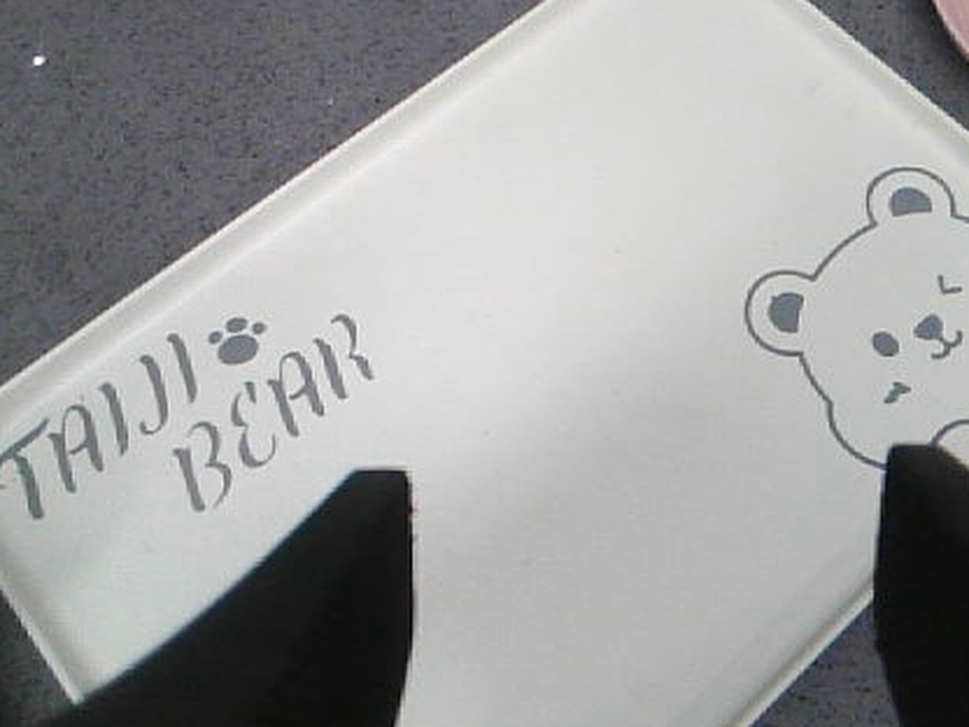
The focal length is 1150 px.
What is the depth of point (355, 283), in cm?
44.0
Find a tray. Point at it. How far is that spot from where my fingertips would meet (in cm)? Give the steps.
Where the fingertips would meet: pixel (635, 533), depth ≈ 12.0 cm
Tray: pixel (644, 278), depth ≈ 44.0 cm
Forward = object depth − fingertip depth = 44.0 − 12.0 = 32.0 cm
Right of the fingertips ≈ 0.4 cm
Down from the fingertips ≈ -1.7 cm
Total distance = √(forward² + right² + down²) = √(32.0² + 0.4² + (-1.7)²) = 32.0 cm
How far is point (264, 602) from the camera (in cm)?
8.9
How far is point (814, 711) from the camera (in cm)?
37.3
